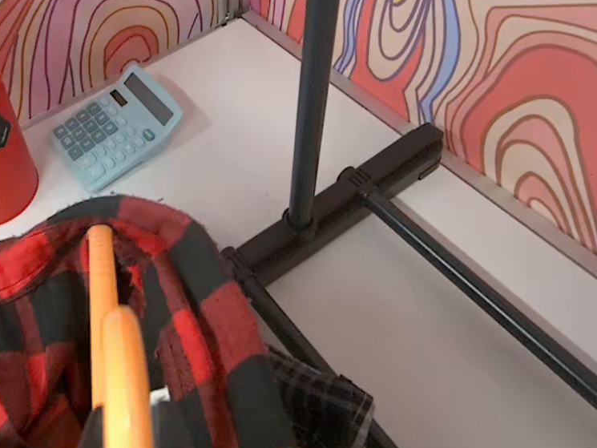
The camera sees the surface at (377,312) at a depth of 22in.
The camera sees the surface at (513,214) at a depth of 26in.
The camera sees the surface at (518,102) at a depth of 24in.
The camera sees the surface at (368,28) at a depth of 27in.
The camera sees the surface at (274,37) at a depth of 31in.
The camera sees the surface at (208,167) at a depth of 25in.
